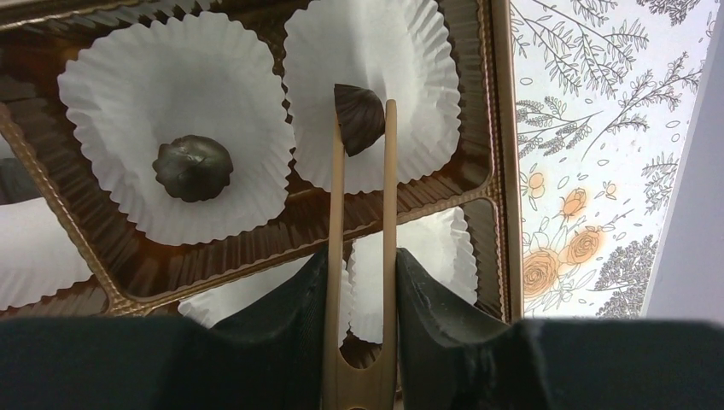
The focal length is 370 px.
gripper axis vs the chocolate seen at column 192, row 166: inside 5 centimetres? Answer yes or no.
no
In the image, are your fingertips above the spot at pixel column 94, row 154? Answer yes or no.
No.
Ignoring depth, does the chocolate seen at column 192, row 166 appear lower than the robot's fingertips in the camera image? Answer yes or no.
No.
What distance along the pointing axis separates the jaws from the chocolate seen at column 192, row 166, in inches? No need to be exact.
About 1 inch.
